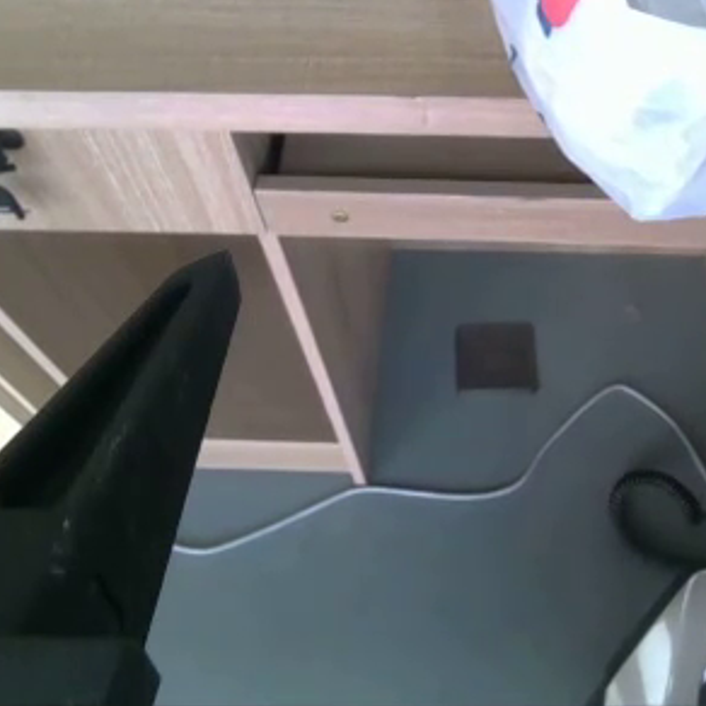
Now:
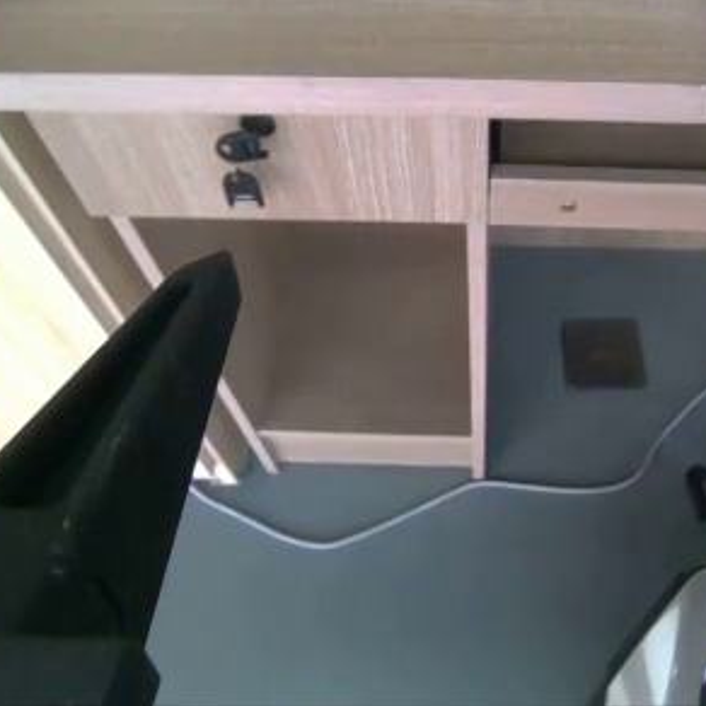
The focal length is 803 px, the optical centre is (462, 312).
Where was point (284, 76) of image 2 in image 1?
[6, 90]
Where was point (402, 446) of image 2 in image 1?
[275, 451]
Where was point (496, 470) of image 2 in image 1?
[379, 475]
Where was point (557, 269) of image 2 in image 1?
[457, 273]
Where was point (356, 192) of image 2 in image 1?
[126, 203]
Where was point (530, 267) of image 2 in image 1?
[430, 271]
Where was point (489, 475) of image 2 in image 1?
[371, 480]
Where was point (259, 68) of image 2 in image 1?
out of view
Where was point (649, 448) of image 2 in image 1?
[534, 454]
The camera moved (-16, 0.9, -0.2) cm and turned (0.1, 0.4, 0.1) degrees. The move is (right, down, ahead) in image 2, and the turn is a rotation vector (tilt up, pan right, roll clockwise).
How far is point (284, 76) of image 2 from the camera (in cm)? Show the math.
Same point in image 1: (6, 90)
Lens distortion: small
With the camera's turn undone = (6, 90) rotated by (-0.1, -0.4, -0.1) degrees = (-2, 91)
Shift in x = -2 − 284 = -286 px
Pixels from centre = -2 − 462 = -464 px
Depth = (focal length × move right − pixels from centre × move ahead) / shift = (803 × (-16) − (-464) × (-0.2)) / (-286) = (-12848 − 92.8) / (-286) = -12940.8 / (-286) = 45.2 cm
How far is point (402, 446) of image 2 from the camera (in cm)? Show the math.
Same point in image 1: (275, 451)
Lens distortion: small
With the camera's turn undone = (275, 451) rotated by (-0.1, -0.4, -0.1) degrees = (269, 453)
Shift in x = 269 − 402 = -133 px
Pixels from centre = 269 − 462 = -193 px
Depth = (focal length × move right − pixels from centre × move ahead) / shift = (803 × (-16) − (-193) × (-0.2)) / (-133) = (-12848 − 38.6) / (-133) = -12886.6 / (-133) = 96.9 cm
